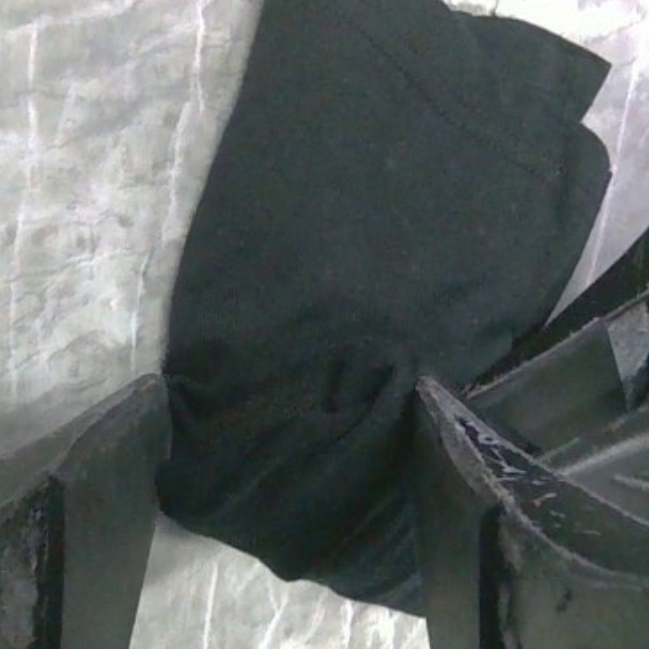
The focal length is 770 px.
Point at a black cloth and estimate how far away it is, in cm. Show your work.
Position in the image: (409, 177)
Edges: (281, 577), (459, 13)
Apparent size = √((459 - 281)² + (577 - 13)²) = 591 px
Real size ≈ 13.6 cm
Depth = focal length · real size / apparent size = 770 · 13.6 / 591 = 17.7 cm
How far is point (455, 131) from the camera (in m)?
0.19
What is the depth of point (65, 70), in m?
0.14
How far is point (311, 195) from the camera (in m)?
0.17
